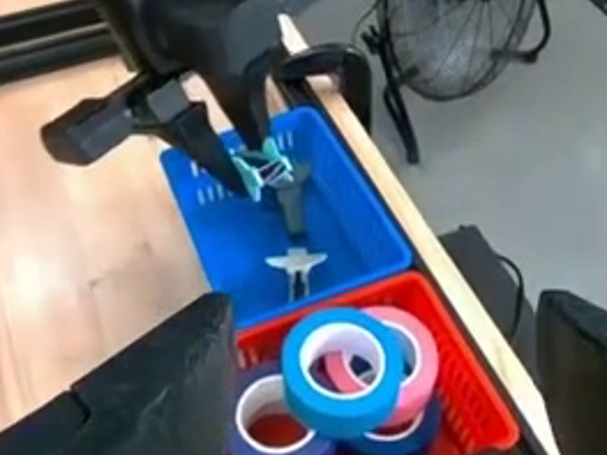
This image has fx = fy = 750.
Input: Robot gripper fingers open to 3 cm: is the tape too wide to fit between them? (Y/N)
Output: Y
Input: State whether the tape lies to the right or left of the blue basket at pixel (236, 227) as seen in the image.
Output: Right
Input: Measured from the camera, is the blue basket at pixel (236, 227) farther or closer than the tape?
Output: Farther
